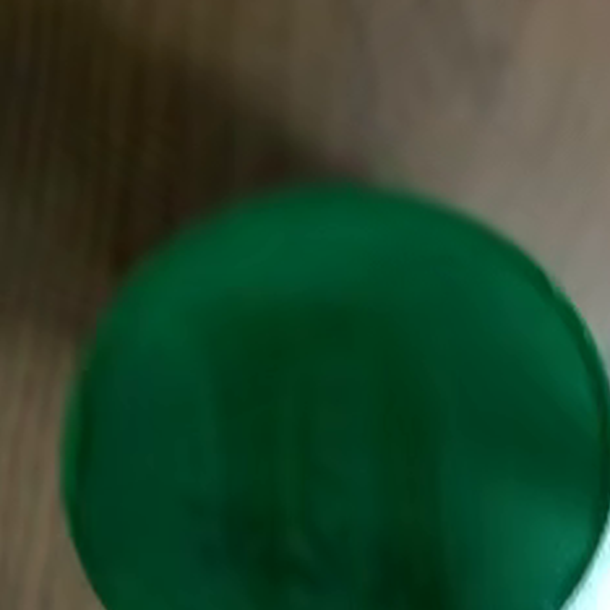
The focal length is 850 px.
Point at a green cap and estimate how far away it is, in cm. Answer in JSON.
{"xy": [342, 434], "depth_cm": 9.6}
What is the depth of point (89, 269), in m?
0.171
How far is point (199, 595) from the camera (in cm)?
9.9
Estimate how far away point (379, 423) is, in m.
0.096
